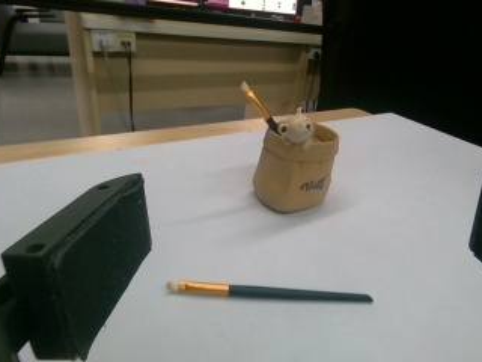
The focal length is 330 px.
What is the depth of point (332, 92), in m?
1.66
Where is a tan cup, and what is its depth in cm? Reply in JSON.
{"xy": [292, 177], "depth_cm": 31.7}
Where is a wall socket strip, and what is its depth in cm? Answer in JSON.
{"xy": [110, 41], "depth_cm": 136.4}
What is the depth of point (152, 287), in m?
0.23
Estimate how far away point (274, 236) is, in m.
0.30
